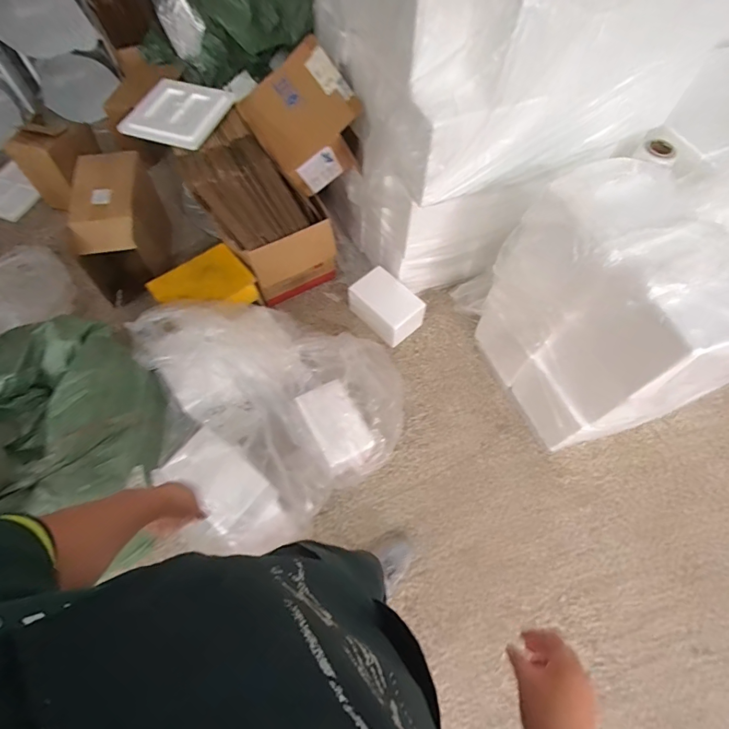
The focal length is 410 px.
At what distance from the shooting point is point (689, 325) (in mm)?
777

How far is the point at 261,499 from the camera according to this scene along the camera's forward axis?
1.027m

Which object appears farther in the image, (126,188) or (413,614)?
(126,188)

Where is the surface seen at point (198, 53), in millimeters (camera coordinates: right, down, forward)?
(-805, -1508, 1973)

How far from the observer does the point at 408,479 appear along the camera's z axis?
1302 mm

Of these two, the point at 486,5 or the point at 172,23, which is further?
the point at 172,23

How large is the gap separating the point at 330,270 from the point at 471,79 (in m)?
0.861

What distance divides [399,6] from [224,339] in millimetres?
885

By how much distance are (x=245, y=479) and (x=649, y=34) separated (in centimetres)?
151.3

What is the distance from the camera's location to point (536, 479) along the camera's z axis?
4.259ft

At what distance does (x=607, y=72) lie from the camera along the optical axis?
1.043 meters

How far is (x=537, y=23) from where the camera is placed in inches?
32.91

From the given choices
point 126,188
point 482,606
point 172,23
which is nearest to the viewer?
point 482,606

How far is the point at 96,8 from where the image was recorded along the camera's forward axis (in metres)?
1.824

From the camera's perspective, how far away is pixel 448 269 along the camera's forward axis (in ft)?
5.062

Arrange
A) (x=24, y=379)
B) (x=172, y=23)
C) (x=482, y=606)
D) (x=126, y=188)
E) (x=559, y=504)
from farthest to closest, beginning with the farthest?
1. (x=172, y=23)
2. (x=126, y=188)
3. (x=559, y=504)
4. (x=482, y=606)
5. (x=24, y=379)

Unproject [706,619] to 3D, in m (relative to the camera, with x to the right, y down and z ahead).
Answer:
(0.936, 0.696, 1.114)

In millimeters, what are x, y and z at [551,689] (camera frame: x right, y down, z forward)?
(172, 299, 375)

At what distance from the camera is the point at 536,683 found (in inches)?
15.14

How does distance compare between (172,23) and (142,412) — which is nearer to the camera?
(142,412)

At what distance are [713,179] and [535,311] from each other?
0.620 m

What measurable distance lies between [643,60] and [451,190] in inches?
23.64

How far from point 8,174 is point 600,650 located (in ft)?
9.521
